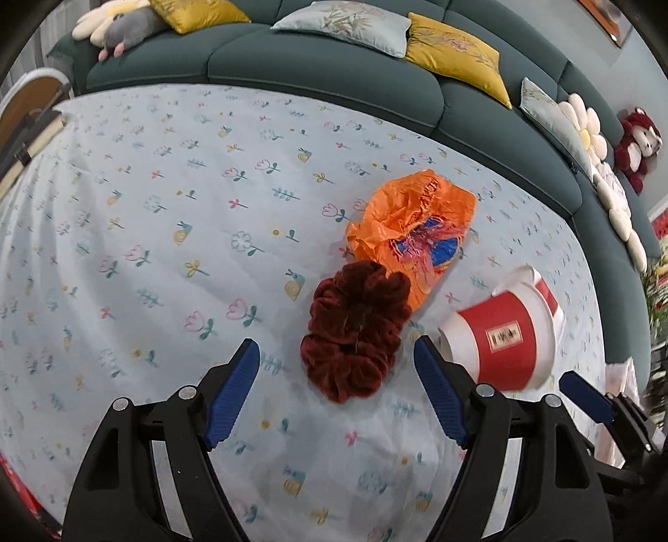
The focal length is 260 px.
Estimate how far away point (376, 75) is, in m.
0.535
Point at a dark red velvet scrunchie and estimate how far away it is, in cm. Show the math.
Location: (360, 311)
Endpoints: (311, 317), (399, 347)
Size in the image = sqrt((399 - 311)^2 + (347 - 317)^2) = 93 px
True size: about 5.7 cm
Distance from the camera = focal length * true size / size in the image = 260 * 5.7 / 93 = 15.9 cm
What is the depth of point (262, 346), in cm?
15.4
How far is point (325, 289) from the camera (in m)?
0.163
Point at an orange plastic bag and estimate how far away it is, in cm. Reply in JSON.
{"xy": [413, 226], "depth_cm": 20.3}
